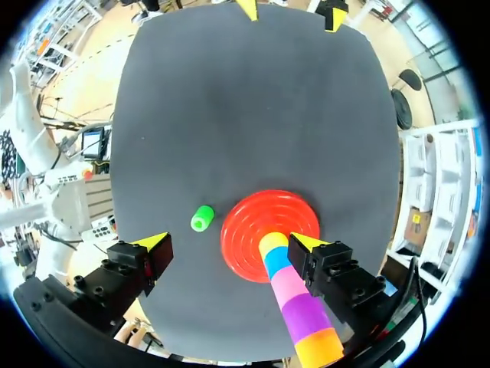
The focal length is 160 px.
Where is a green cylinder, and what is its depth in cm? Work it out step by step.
Position in the image: (201, 220)
Edges: (194, 213), (210, 223)
Size in pixels = sqrt((210 - 194)^2 + (223 - 213)^2) = 19 px
Actual size ≈ 2.5 cm
Distance = focal length * actual size / size in pixels = 160 * 2.5 / 19 = 21.1 cm
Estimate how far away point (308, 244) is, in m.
0.079
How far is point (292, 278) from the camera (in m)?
0.131
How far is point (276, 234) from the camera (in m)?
0.225
